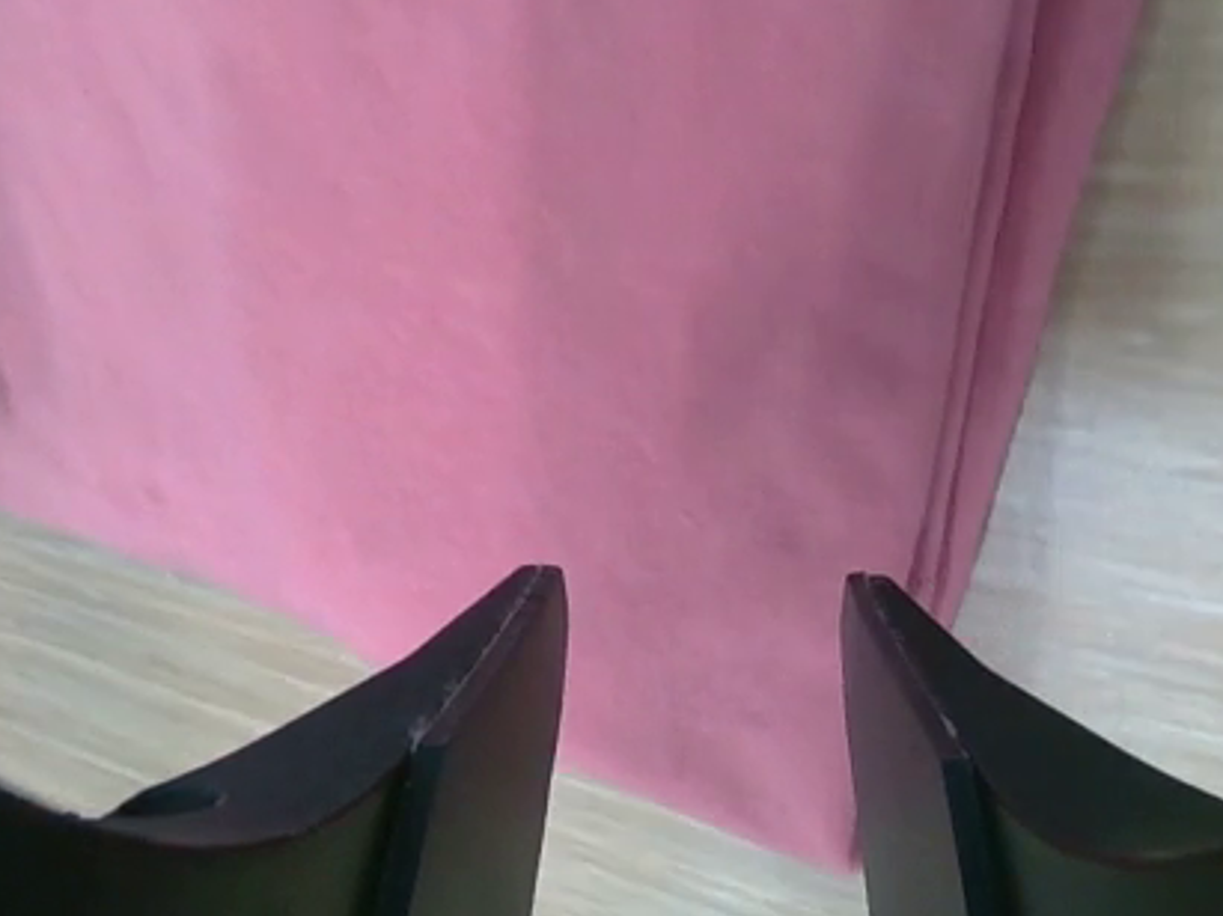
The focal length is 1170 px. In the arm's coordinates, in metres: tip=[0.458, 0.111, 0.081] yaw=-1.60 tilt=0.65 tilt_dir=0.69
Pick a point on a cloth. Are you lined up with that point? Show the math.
Cloth: pixel (432, 162)
Spot straight below the gripper: (812, 472)
Error right in the image ≈ -0.066 m
Error up in the image ≈ 0.043 m
Image right, in the arm's axes = (cos(yaw), sin(yaw)) = (cos(-1.60), sin(-1.60)) = (-0.029, -1.000)
Image up, in the arm's axes = (-sin(yaw), cos(yaw)) = (1.000, -0.029)
Move = error right * image right + error up * image up = -0.066 * (-0.029, -1.000) + 0.043 * (1.000, -0.029) = (0.045, 0.065) m
Target = tip + move = (0.458, 0.111) + (0.045, 0.065) = (0.503, 0.176) m
Distance to move = sqrt(0.045^2 + 0.065^2) = 0.079 m
Lined up (within 0.02 m)? 0.079 >= 0.02, so no
